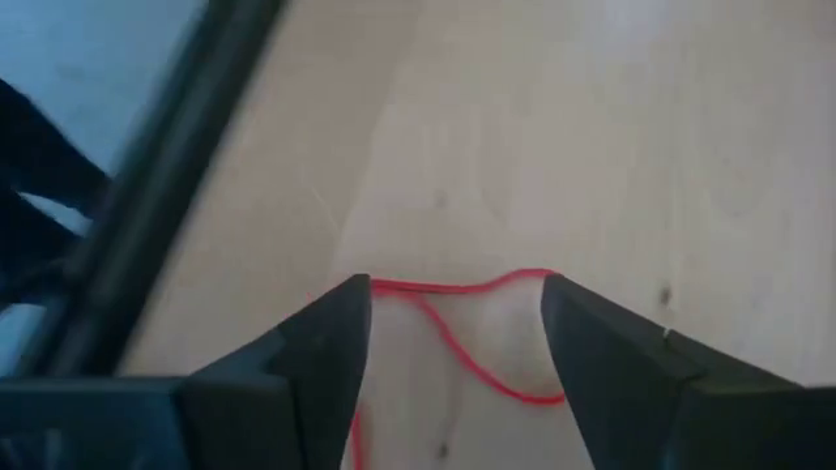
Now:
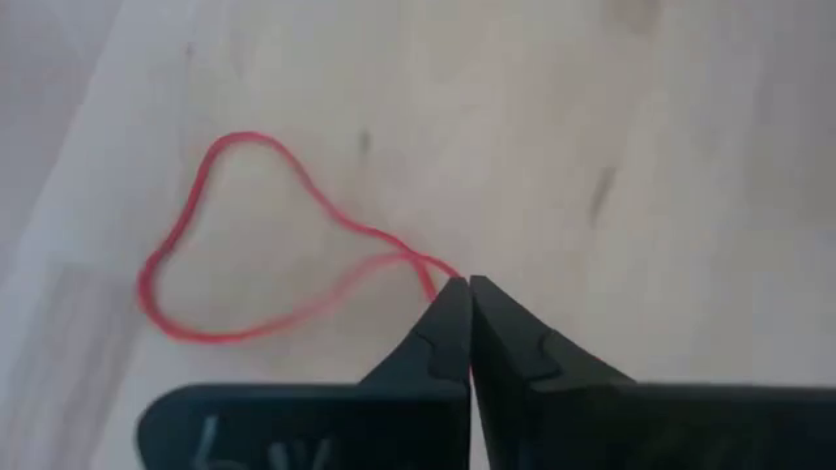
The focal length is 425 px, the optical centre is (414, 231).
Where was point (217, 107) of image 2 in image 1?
[486, 267]
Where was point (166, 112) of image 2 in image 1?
[430, 277]
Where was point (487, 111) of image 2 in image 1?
[807, 250]
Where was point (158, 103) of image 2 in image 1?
[420, 267]
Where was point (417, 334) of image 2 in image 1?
on the gripper
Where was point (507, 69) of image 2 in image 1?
[815, 197]
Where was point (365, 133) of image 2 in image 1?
[663, 287]
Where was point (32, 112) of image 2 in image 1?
[287, 287]
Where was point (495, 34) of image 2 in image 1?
[788, 158]
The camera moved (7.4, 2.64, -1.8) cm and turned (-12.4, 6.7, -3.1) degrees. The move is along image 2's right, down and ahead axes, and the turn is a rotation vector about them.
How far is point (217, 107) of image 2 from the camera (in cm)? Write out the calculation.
Same point in image 1: (486, 267)
Lens distortion: small
Without the rotation = (486, 267) rotated by (12.4, -6.7, 3.1) degrees = (436, 177)
Shift in x = 436 - 217 = 219 px
Pixels from centre = 436 - 414 = 22 px
Depth = (focal length × move right - pixels from centre × move ahead) / shift = (425 × 7.4 - 22 × (-1.8)) / 219 = (3145 - (-39.6)) / 219 = 3184.6 / 219 = 14.5 cm
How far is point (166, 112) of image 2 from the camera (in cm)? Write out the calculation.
Same point in image 1: (430, 277)
Lens distortion: small
Without the rotation = (430, 277) rotated by (12.4, -6.7, 3.1) degrees = (380, 184)
Shift in x = 380 - 166 = 214 px
Pixels from centre = 380 - 414 = -34 px
Depth = (focal length × move right - pixels from centre × move ahead) / shift = (425 × 7.4 - (-34) × (-1.8)) / 214 = (3145 - 61.2) / 214 = 3083.8 / 214 = 14.4 cm
